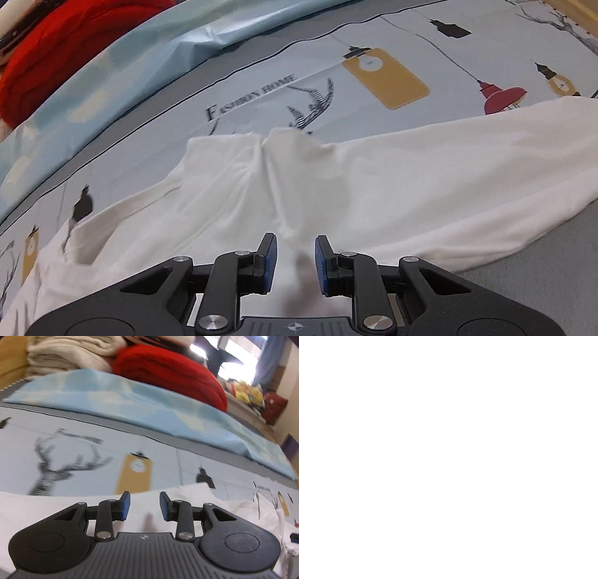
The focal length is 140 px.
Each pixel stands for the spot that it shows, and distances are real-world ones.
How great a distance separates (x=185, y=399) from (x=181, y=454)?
0.29 m

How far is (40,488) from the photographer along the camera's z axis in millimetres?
182

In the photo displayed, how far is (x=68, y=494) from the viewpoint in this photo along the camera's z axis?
0.20 meters

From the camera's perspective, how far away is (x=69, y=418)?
1.100 ft

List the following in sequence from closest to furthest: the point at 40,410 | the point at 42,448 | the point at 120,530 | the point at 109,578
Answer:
the point at 109,578 → the point at 120,530 → the point at 42,448 → the point at 40,410

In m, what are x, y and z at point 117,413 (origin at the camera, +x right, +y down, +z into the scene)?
(-0.083, -0.137, 0.384)

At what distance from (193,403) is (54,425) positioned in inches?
19.97

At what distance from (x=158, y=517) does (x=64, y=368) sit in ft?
2.25

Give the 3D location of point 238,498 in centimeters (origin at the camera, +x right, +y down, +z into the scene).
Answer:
(23.9, 9.6, 29.3)

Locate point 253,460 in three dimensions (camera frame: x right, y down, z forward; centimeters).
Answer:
(47.6, -0.3, 47.7)

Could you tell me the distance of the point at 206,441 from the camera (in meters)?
0.43

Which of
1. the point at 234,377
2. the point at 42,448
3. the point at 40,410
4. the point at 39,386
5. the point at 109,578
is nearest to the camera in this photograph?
the point at 109,578

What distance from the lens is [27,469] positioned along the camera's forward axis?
194 mm

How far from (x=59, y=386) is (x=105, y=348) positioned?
0.853ft

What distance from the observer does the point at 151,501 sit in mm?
232

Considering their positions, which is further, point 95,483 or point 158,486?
point 158,486

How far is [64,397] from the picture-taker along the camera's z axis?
0.38 meters

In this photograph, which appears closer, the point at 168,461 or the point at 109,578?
the point at 109,578

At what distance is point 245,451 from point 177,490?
39.8 cm

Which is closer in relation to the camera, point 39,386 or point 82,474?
point 82,474

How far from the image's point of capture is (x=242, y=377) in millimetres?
1341

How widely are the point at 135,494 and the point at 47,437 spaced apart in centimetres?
24.2

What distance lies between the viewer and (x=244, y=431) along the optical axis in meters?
0.59
